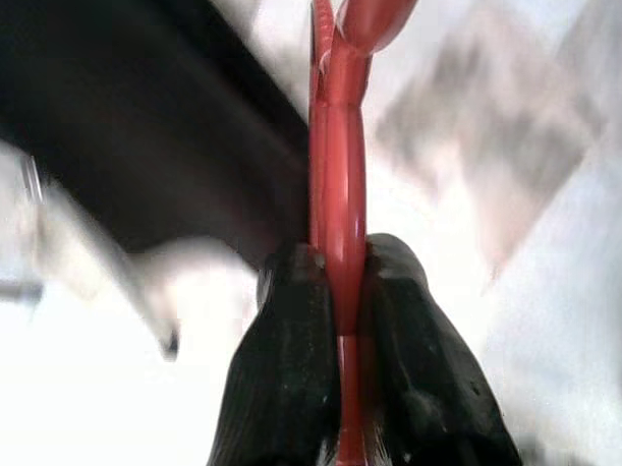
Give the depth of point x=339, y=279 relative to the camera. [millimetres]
81 millimetres
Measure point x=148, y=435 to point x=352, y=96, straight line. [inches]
30.4 inches
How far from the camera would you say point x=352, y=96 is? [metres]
0.081 metres
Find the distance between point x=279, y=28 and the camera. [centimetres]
86.2 centimetres
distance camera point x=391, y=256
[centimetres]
7.9 centimetres
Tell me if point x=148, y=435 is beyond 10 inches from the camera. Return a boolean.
True
